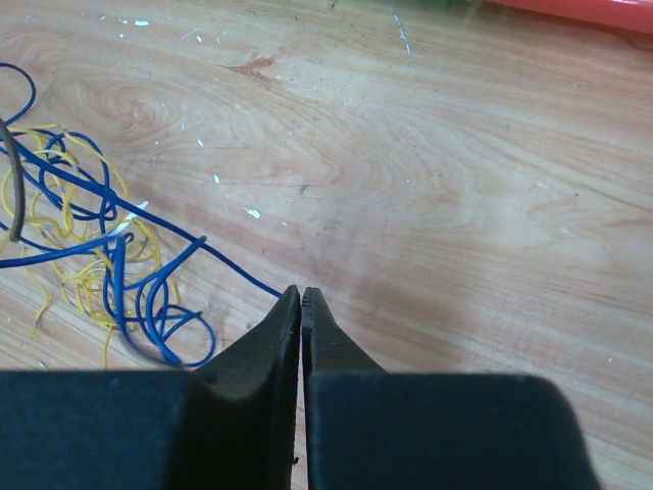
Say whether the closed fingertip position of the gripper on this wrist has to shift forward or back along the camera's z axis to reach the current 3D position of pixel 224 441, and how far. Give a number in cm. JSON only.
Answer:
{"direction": "back", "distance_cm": 10.3}

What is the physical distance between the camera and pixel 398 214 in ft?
0.60

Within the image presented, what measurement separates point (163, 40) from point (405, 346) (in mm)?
193

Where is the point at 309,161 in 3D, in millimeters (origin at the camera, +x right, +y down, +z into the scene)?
(-8, -37, 196)

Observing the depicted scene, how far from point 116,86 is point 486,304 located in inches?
8.34

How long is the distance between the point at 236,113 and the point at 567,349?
0.566ft

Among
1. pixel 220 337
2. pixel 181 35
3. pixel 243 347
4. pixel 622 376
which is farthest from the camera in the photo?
pixel 181 35

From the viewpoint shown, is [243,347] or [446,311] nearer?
[243,347]

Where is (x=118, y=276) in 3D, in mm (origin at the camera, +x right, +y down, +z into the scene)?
(-100, 15, 209)

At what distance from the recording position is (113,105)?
0.23 m

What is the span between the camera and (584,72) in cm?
17.0

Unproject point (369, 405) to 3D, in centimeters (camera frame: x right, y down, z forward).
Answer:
(0.3, 1.2, 3.2)

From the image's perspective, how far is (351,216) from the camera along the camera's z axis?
188 millimetres

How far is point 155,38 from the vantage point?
22.6cm

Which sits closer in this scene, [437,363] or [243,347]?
[243,347]

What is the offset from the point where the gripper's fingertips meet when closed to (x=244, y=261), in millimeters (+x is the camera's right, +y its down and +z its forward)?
(-30, -11, 50)

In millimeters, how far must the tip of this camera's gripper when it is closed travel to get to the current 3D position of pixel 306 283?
41

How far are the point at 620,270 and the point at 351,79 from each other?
132 millimetres

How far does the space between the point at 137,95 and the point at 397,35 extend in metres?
0.13

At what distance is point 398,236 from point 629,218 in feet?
0.28

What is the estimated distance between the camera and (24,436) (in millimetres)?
30

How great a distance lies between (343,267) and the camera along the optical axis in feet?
0.61

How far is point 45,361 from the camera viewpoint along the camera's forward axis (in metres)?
0.22

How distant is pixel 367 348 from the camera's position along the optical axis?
7.11 inches

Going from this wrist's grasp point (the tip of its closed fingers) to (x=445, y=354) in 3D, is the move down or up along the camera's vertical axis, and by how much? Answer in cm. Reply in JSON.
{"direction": "down", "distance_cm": 2.4}

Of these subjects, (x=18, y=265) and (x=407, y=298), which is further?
(x=18, y=265)

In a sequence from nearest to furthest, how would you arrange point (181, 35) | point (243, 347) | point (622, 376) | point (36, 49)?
point (243, 347) < point (622, 376) < point (181, 35) < point (36, 49)
